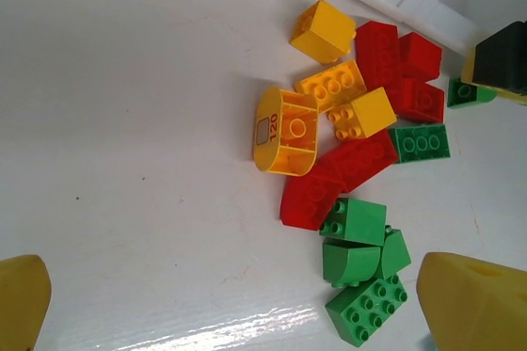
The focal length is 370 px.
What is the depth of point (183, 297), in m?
0.254
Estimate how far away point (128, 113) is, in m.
0.257
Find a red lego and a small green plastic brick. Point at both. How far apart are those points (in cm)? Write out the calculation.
Red lego: at (419, 54), depth ≈ 33.1 cm
Small green plastic brick: at (359, 311), depth ≈ 28.3 cm
Offset across the image ≈ 22.0 cm
Depth offset = 33.1 - 28.3 = 4.8 cm
Distance = sqrt(offset across the image^2 + depth offset^2) = sqrt(22.0^2 + 4.8^2) = 22.5 cm
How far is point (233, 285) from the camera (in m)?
0.269
